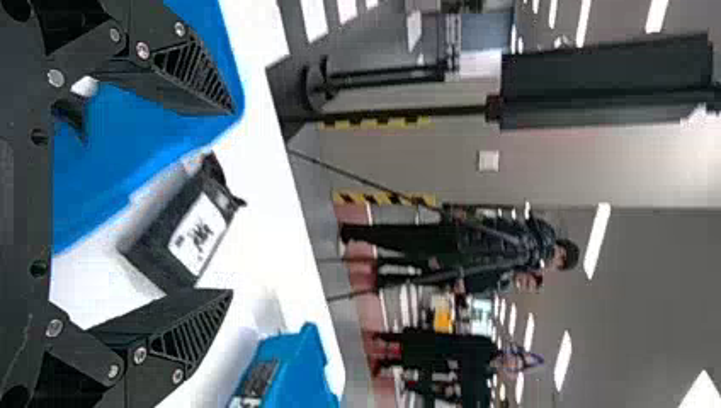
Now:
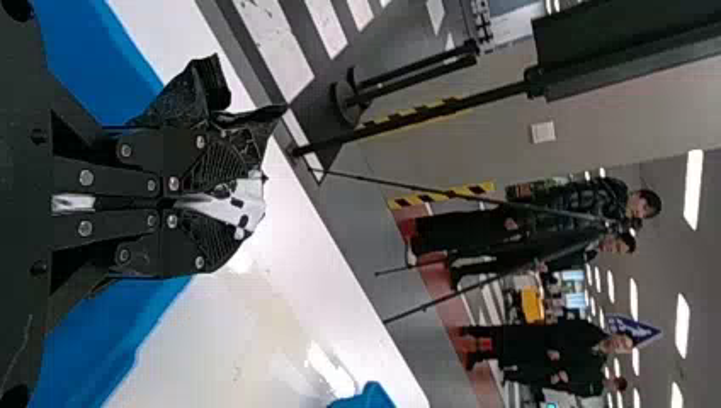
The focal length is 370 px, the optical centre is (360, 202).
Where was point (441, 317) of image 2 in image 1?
[360, 319]
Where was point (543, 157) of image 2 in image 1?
[482, 183]
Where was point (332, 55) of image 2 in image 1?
[310, 38]
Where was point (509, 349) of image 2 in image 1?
[413, 354]
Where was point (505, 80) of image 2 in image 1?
[467, 102]
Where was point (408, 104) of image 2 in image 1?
[373, 104]
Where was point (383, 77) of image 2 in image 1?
[354, 73]
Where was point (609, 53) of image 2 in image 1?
[560, 98]
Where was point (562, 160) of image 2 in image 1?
[497, 190]
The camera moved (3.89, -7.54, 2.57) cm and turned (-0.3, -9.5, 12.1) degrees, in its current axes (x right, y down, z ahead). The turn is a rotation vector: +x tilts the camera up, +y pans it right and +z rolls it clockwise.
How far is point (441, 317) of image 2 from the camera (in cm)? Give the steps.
In image 1: (360, 319)
Lens distortion: small
Corrected for the turn = (360, 319) rotated by (0.3, 9.5, -12.1) degrees = (446, 310)
Disparity in y = 310 - 317 = -7 px, too small to triangulate
Estimated depth: about 375.1 cm
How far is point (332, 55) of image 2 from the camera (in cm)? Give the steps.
In image 1: (310, 38)
Lens distortion: small
Corrected for the turn = (310, 38) rotated by (0.3, 9.5, -12.1) degrees = (338, 46)
Disparity in y = 46 - 55 = -9 px, too small to triangulate
Estimated depth: about 251.9 cm
